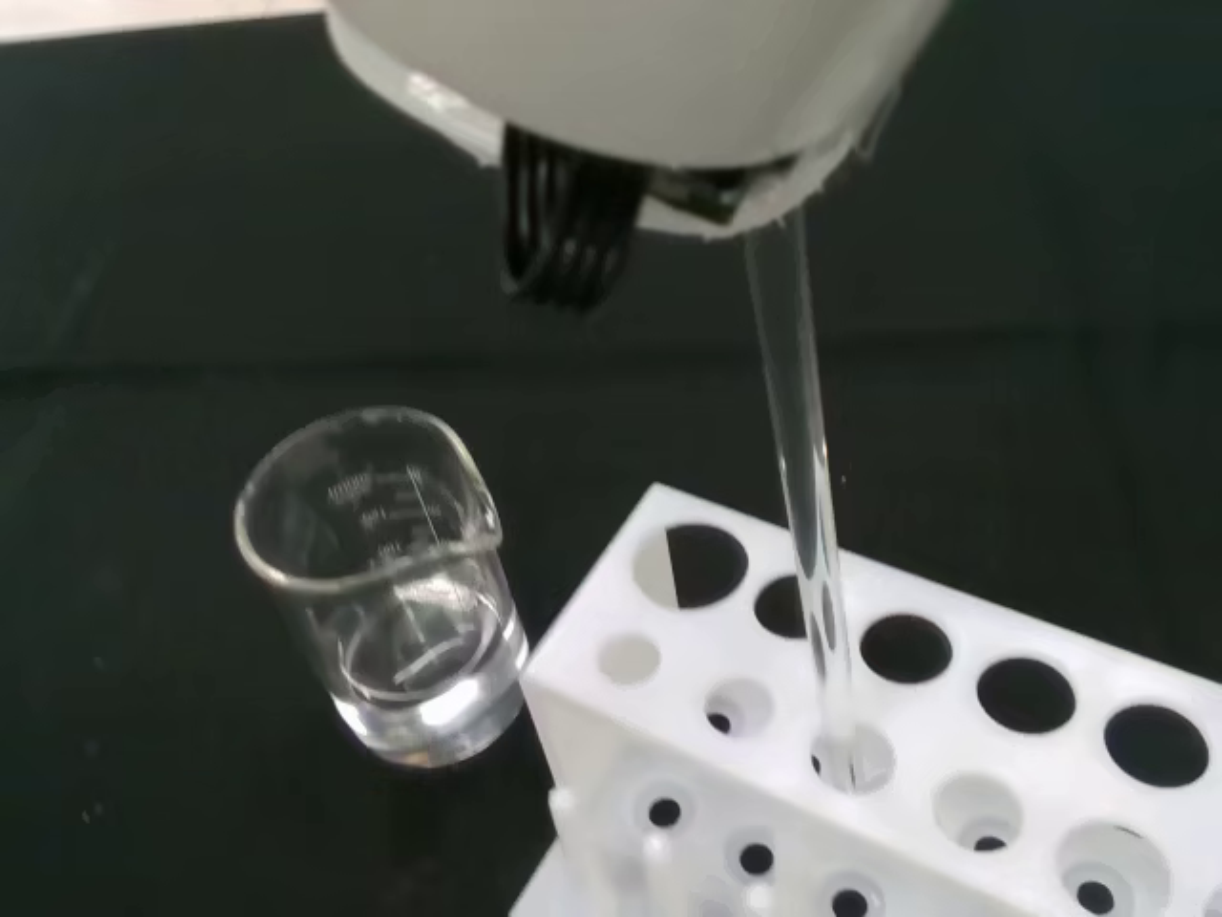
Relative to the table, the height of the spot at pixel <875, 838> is 3.5 in.
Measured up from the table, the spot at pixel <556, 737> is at 2.4 in.
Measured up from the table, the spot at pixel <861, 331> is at 0.0 in.
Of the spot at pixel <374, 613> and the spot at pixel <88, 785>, the spot at pixel <374, 613> is higher.
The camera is 13.2 in above the table.
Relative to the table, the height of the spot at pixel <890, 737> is 3.5 in.
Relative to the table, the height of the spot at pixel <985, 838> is 3.0 in.
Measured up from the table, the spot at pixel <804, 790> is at 3.5 in.
